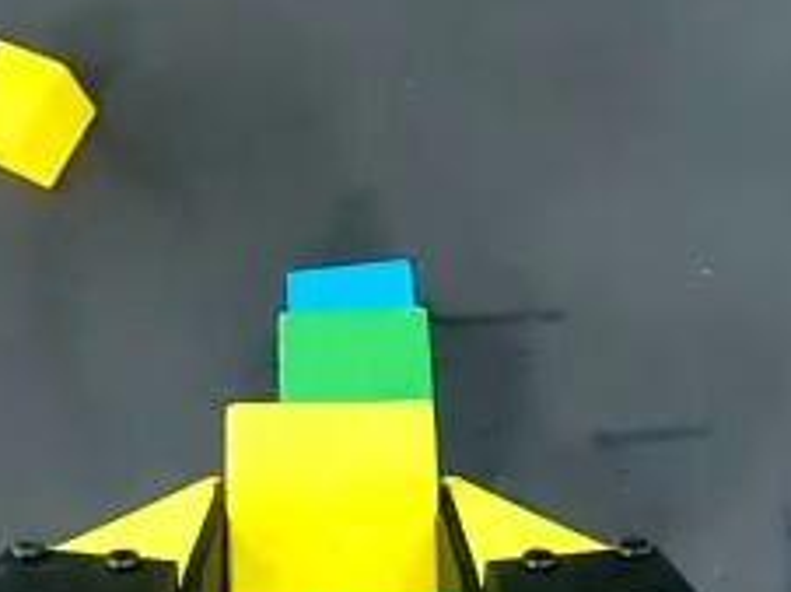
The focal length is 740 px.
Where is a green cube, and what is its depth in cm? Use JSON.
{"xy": [341, 352], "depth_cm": 13.9}
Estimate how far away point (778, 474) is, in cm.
18.2
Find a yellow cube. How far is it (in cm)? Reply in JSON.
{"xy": [330, 481], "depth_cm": 11.0}
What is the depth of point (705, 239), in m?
0.208
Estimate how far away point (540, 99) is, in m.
0.227
